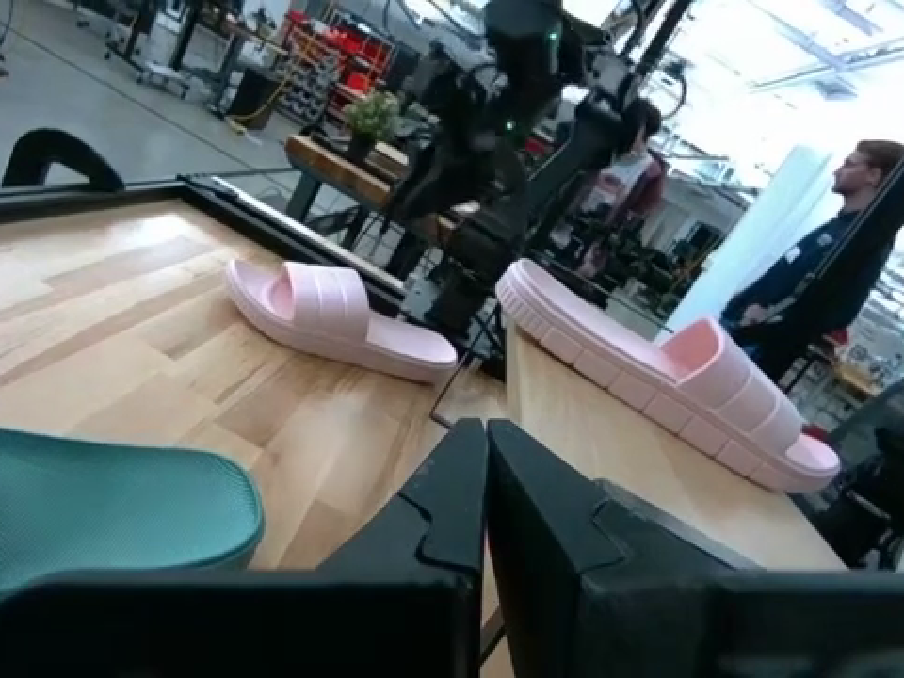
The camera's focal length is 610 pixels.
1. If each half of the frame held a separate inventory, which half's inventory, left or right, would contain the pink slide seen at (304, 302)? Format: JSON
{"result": "left"}
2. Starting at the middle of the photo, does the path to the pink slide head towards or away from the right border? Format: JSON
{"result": "away from"}
